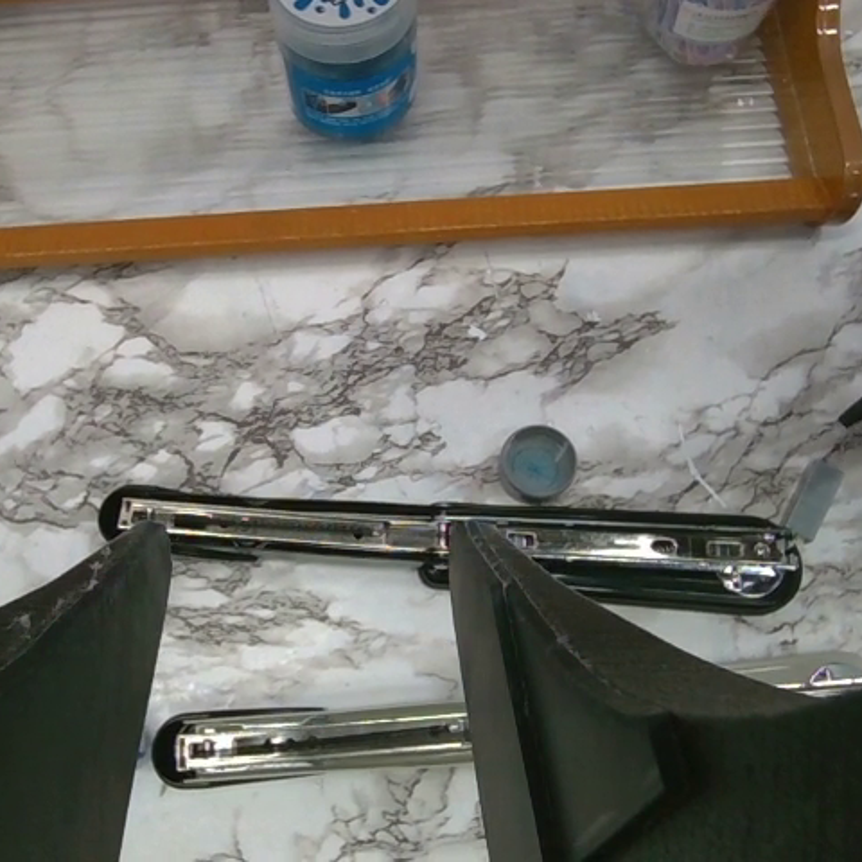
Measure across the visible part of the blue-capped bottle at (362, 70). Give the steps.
Real size: about 6.0 cm
Endpoints: (286, 70), (415, 70)
Apparent size = 415 - 286 = 129 px
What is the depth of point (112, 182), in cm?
40.3
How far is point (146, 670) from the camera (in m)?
0.128
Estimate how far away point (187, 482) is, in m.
0.355
